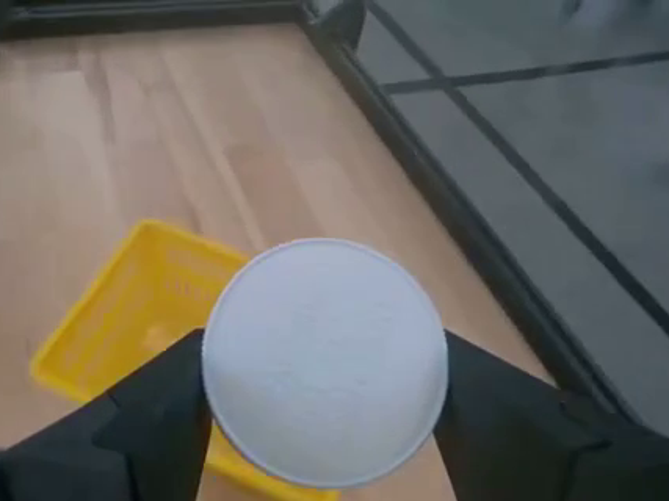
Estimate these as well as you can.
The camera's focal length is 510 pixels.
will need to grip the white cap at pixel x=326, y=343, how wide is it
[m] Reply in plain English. I'd say 0.044 metres.
